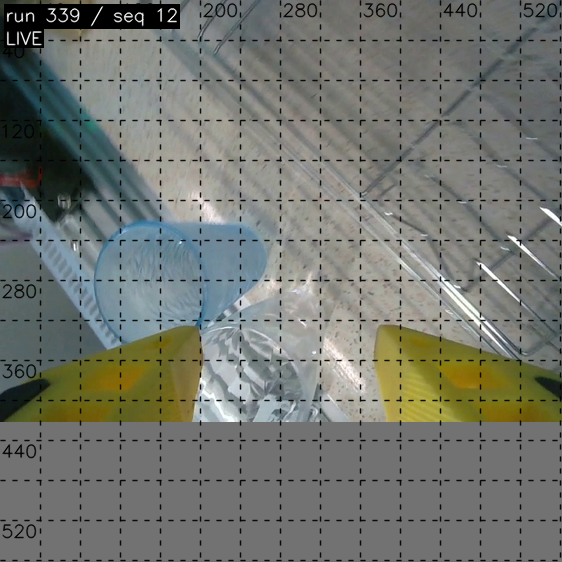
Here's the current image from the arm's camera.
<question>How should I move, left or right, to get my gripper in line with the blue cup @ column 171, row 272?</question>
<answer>Left</answer>
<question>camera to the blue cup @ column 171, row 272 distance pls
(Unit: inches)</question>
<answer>11.5 in</answer>
